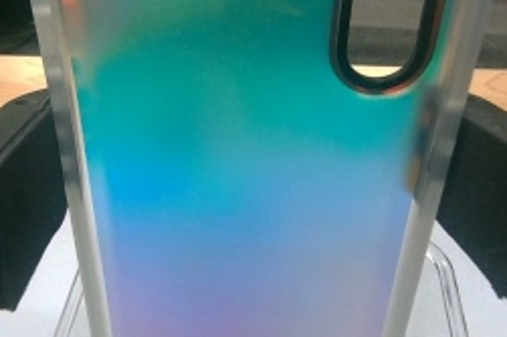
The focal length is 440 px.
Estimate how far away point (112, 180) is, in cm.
9.3
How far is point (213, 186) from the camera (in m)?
0.093
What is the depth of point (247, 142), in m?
0.088
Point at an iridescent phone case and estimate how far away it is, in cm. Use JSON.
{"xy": [237, 160], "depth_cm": 9.0}
